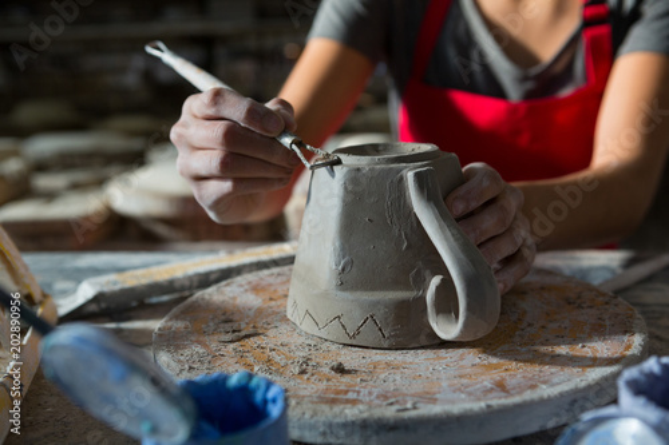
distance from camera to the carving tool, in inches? 23.5 inches
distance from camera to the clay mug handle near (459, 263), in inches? 18.1 inches
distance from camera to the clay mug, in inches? 19.8 inches
